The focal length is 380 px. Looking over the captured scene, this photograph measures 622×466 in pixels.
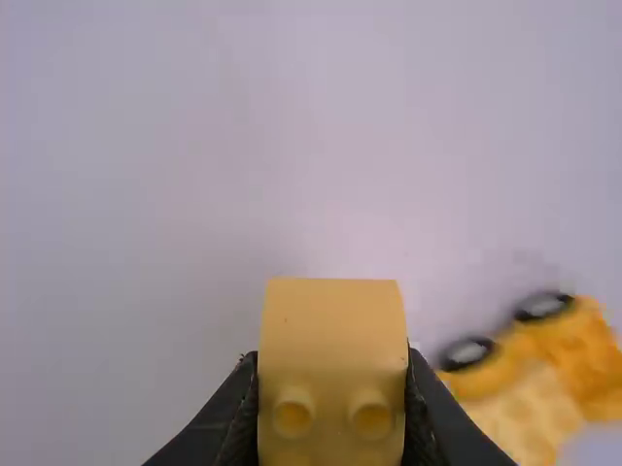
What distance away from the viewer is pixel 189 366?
0.188 m

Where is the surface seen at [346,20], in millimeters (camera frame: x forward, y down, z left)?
(212, -122, -15)

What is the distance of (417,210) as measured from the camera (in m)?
0.208

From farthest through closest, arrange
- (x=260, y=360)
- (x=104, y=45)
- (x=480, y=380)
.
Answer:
(x=104, y=45), (x=480, y=380), (x=260, y=360)

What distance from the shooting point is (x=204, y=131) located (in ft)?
0.650

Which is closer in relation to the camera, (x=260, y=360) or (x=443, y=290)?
(x=260, y=360)

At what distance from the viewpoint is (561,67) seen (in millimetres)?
225

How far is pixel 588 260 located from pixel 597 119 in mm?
85

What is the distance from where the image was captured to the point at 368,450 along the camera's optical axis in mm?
81

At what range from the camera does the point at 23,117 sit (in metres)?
0.189

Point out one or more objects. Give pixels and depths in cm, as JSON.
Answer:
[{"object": "car", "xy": [531, 387], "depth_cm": 16.7}, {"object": "yellow block", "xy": [332, 329], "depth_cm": 8.7}]

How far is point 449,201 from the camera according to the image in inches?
8.27

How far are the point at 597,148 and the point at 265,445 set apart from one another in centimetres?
24.7

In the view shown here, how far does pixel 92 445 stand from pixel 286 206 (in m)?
0.149

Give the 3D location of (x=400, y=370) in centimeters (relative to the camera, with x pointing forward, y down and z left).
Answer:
(8.2, 2.9, -1.8)

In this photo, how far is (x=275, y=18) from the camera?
8.17 inches

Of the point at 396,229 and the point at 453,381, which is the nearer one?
the point at 453,381

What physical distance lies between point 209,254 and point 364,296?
118 millimetres
